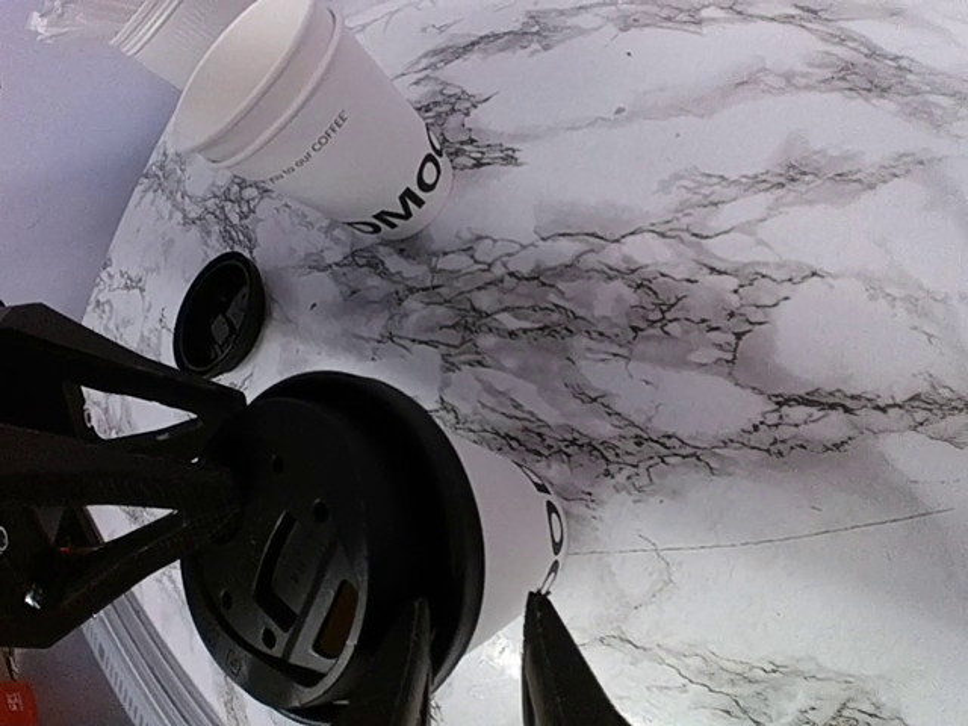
Prompt: vertical gripper-frame offset to the paper cup at (170, 34)? Report lengths in cm. No need to be exact. Don't use digits.
Response: seventeen centimetres up

Prompt: The black lid at (220, 321) — how far ahead of the fingertips along the approach axis? Report lengths in cm. No need to be exact. Don't use digits.
Response: twenty-five centimetres

Prompt: How far sideways must you move the gripper to be aligned with the black lid at (220, 321)? Report lengths in cm. No need to be exact. Don't use digits.
Response: eighteen centimetres left

